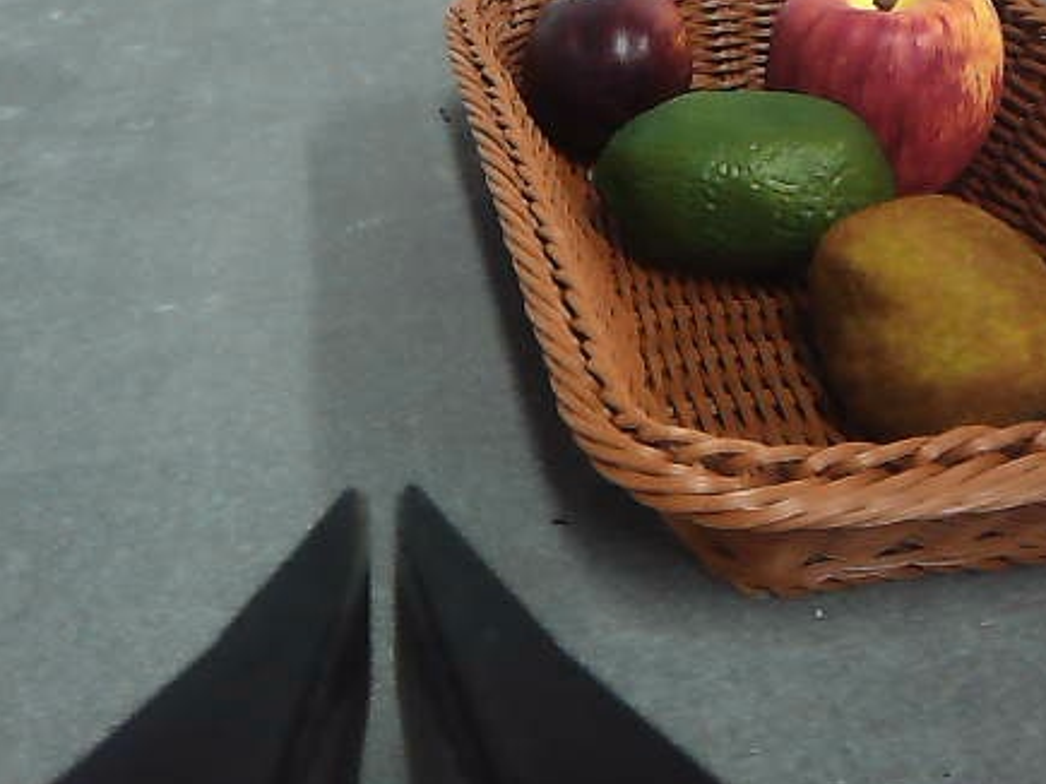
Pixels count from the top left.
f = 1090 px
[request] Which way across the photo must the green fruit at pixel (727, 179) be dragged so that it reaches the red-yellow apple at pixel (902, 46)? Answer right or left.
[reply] right
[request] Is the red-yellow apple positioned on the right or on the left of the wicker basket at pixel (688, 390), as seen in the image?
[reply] right
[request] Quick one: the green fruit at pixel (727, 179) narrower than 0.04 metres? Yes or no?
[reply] no
